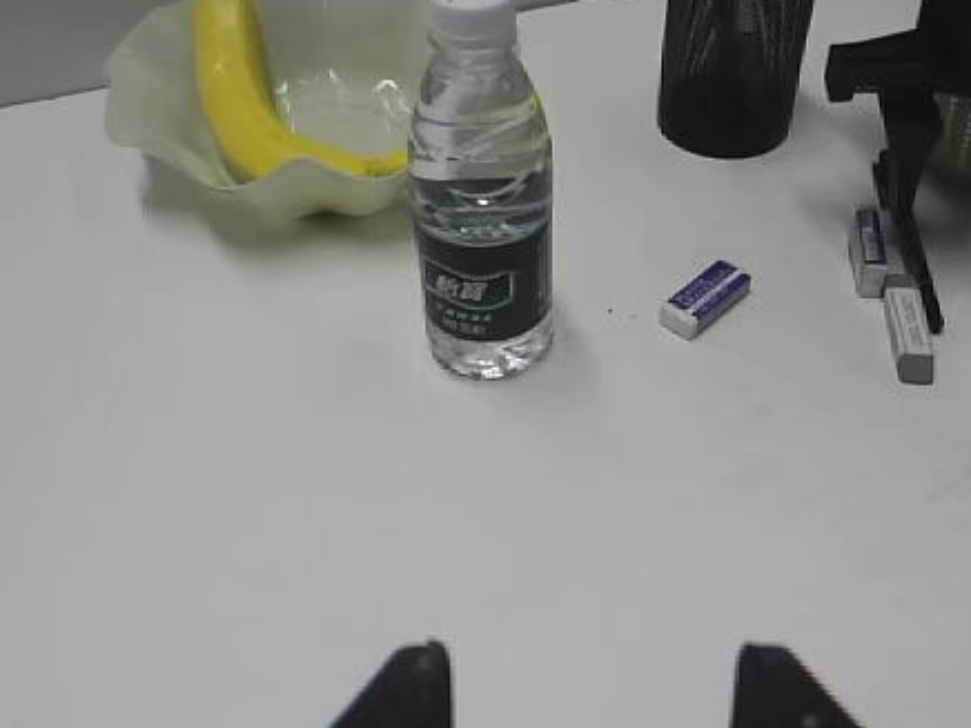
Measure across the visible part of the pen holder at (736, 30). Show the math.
True size ≈ 7.4 cm
Opposite edges: (663, 38), (803, 50)
Size in the image = √((803 - 663)² + (50 - 38)²) = 141 px
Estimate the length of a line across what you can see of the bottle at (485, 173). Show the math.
True size ≈ 5.4 cm
Opposite edges: (410, 173), (551, 173)
Size in the image = 551 - 410 = 141 px
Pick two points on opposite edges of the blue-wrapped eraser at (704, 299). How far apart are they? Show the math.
True size ≈ 4.5 cm
Opposite edges: (669, 329), (738, 272)
Size in the image = √((738 - 669)² + (329 - 272)²) = 89 px
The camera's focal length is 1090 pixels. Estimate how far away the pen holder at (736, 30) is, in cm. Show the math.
Distance from the camera = focal length × true size / size in the image = 1090 × 7.4 / 141 = 57.2 cm
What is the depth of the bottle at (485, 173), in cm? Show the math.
Distance from the camera = focal length × true size / size in the image = 1090 × 5.4 / 141 = 41.7 cm
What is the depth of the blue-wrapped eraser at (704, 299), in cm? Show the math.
Distance from the camera = focal length × true size / size in the image = 1090 × 4.5 / 89 = 55.1 cm
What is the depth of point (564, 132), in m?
0.63
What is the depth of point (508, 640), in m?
0.40
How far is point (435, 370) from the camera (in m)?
0.50
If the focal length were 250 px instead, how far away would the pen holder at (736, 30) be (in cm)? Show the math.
Distance from the camera = focal length × true size / size in the image = 250 × 7.4 / 141 = 13.1 cm
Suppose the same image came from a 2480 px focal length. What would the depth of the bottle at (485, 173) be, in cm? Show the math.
Distance from the camera = focal length × true size / size in the image = 2480 × 5.4 / 141 = 95.0 cm
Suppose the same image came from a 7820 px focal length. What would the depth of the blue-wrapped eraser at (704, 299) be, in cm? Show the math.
Distance from the camera = focal length × true size / size in the image = 7820 × 4.5 / 89 = 395.4 cm
